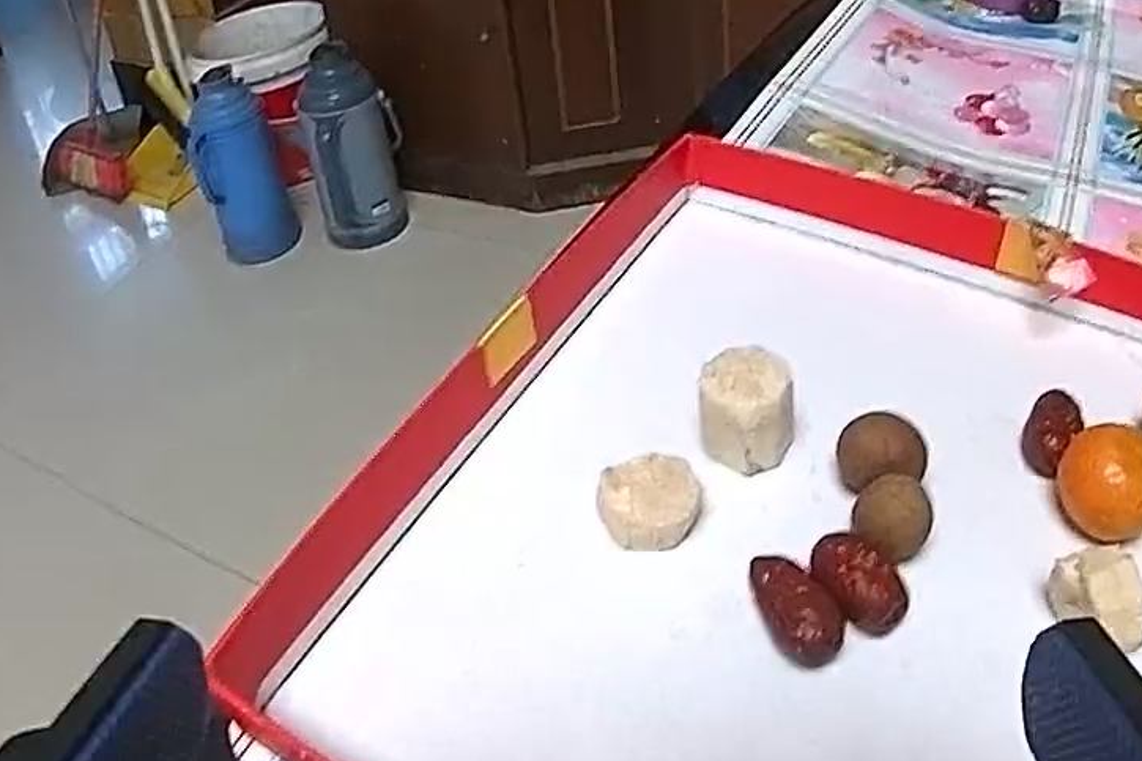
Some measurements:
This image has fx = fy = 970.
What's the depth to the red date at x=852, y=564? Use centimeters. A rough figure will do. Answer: ~22 cm
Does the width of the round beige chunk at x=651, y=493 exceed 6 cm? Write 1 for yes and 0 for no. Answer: 0
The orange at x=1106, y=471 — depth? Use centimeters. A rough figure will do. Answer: ~23 cm
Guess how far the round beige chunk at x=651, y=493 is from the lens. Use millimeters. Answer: ~247 mm
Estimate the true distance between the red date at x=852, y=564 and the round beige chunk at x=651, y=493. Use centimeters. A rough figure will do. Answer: ~6 cm
